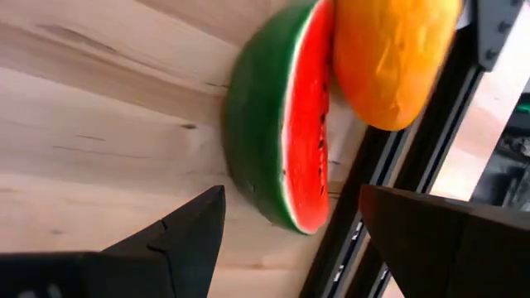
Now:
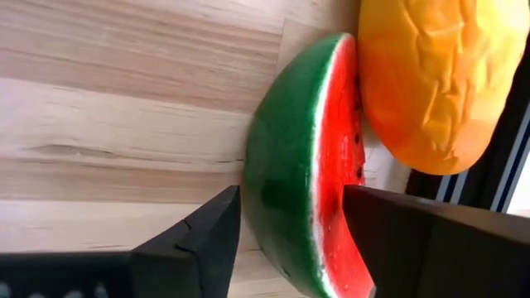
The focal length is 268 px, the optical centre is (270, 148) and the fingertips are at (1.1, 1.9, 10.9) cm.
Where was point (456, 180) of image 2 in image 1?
[402, 134]
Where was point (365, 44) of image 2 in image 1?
[342, 3]
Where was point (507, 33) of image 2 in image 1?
[442, 9]
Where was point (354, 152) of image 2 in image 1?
[321, 99]
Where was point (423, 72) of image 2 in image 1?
[381, 28]
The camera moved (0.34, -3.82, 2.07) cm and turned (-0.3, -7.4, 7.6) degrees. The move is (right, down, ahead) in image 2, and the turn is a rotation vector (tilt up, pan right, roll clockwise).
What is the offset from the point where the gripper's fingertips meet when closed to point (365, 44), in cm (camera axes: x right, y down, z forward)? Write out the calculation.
Same point in image 1: (342, 3)
Lens distortion: small
With the camera's turn undone = (342, 3) rotated by (0.3, 7.4, -7.6) degrees = (360, -16)
Parallax in y = -16 - 44 = -60 px
Pixels from centre = -16 - 148 = -164 px
Depth = (focal length × move down - pixels from centre × move ahead) / parallax = (268 × (-3.82) - (-164) × 2.07) / (-60) = (-1023.76 - (-339.48)) / (-60) = -684.28 / (-60) = 11.4 cm
Right of the camera = (x - centre x) × depth / focal length = (365 - 270) × 11.4 / 268 = 4.0 cm
Down from the camera = (y - centre y) × depth / focal length = (44 - 148) × 11.4 / 268 = -4.4 cm
Offset = (right, down, depth) - fingertips = (4.0, -4.4, 11.4) - (1.1, 1.9, 10.9) = (2.9, -6.3, 0.5) cm
If I closed now, would that point be between the fingertips? no
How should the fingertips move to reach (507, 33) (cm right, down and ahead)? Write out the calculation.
Same point in image 1: (442, 9)
Lens distortion: small
With the camera's turn undone = (442, 9) rotated by (0.3, 7.4, -7.6) degrees = (473, -32)
Parallax in y = -32 - 33 = -65 px
Pixels from centre = -32 - 148 = -180 px
Depth = (focal length × move down - pixels from centre × move ahead) / parallax = (268 × (-3.82) - (-180) × 2.07) / (-65) = (-1023.76 - (-372.6)) / (-65) = -651.16 / (-65) = 10.0 cm
Right of the camera = (x - centre x) × depth / focal length = (507 - 270) × 10.0 / 268 = 8.8 cm
Down from the camera = (y - centre y) × depth / focal length = (33 - 148) × 10.0 / 268 = -4.3 cm
Offset = (right, down, depth) - fingertips = (8.8, -4.3, 10.0) - (1.1, 1.9, 10.9) = (7.7, -6.2, -0.9) cm
If I closed now, would that point be between the fingertips? no
